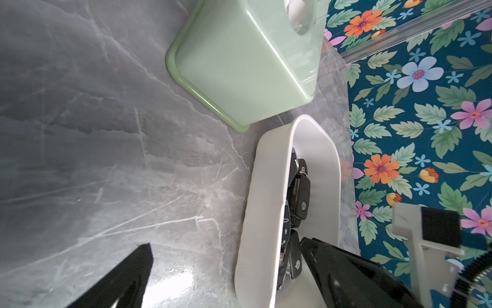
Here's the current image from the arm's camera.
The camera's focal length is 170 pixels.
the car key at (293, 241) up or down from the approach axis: down
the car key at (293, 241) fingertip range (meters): 0.196
